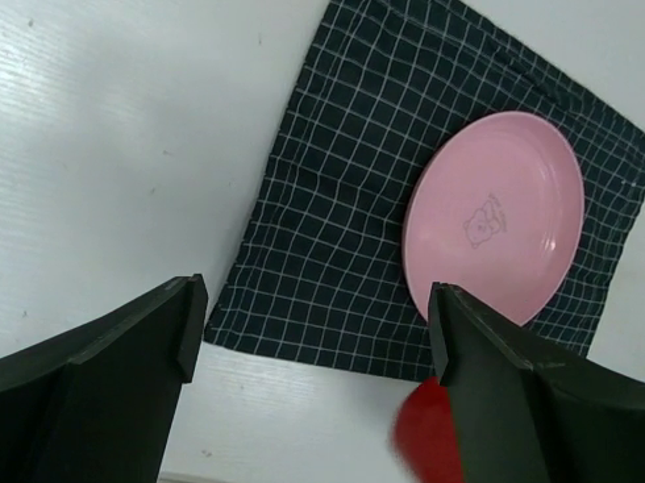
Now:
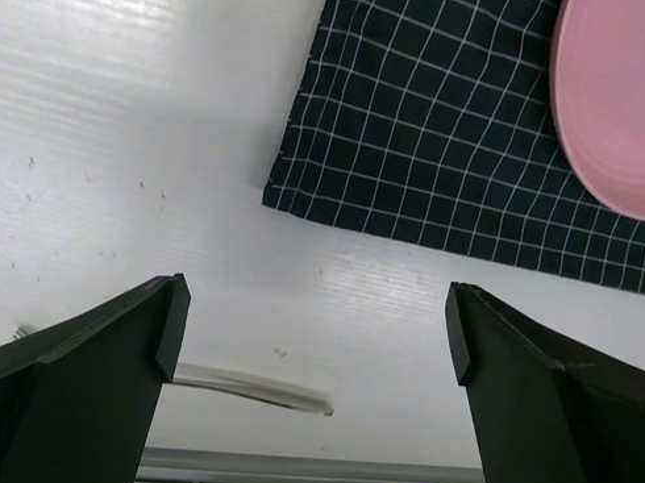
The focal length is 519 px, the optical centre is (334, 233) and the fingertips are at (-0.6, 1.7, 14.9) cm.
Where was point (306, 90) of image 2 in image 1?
[239, 262]
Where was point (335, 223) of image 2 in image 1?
[255, 352]
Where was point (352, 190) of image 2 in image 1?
[268, 328]
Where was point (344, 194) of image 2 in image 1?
[262, 331]
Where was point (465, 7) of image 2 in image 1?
[347, 207]
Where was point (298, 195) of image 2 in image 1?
[230, 334]
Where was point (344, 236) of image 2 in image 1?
[261, 360]
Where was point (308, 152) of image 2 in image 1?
[239, 304]
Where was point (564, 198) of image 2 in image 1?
[415, 326]
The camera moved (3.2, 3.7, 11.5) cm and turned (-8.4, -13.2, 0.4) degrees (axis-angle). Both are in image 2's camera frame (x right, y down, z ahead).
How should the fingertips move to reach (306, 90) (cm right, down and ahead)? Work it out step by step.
In image 1: (239, 262)
Lens distortion: small
Corrected for the turn = (239, 262) rotated by (8.4, 13.2, -0.4) degrees = (360, 186)
Disparity in y = 186 - 90 = 96 px
Pixels from centre = 186 - 233 = -47 px
Depth = (focal length · move down - pixels from centre · move ahead) / disparity = (519 · 3.7 - (-47) · 11.5) / 96 = (1920.3 - (-540.5)) / 96 = 2460.8 / 96 = 25.6 cm
Right of the camera = (x - centre x) · depth / focal length = (306 - 334) · 25.6 / 519 = -1.4 cm
Down from the camera = (y - centre y) · depth / focal length = (90 - 233) · 25.6 / 519 = -7.1 cm
Offset = (right, down, depth) - fingertips = (-1.4, -7.1, 25.6) - (-0.6, 1.7, 14.9) = (-0.8, -8.8, 10.7) cm
Between the fingers? no
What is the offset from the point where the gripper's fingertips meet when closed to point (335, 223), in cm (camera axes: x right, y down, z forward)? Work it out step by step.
In image 1: (255, 352)
Lens distortion: small
Corrected for the turn = (255, 352) rotated by (8.4, 13.2, -0.4) degrees = (376, 273)
Disparity in y = 273 - 223 = 50 px
Pixels from centre = 273 - 233 = 40 px
Depth = (focal length · move down - pixels from centre · move ahead) / disparity = (519 · 3.7 - 40 · 11.5) / 50 = (1920.3 - 460) / 50 = 1460.3 / 50 = 29.2 cm
Right of the camera = (x - centre x) · depth / focal length = (335 - 334) · 29.2 / 519 = 0.1 cm
Down from the camera = (y - centre y) · depth / focal length = (223 - 233) · 29.2 / 519 = -0.6 cm
Offset = (right, down, depth) - fingertips = (0.1, -0.6, 29.2) - (-0.6, 1.7, 14.9) = (0.7, -2.3, 14.3) cm
Between the fingers? no
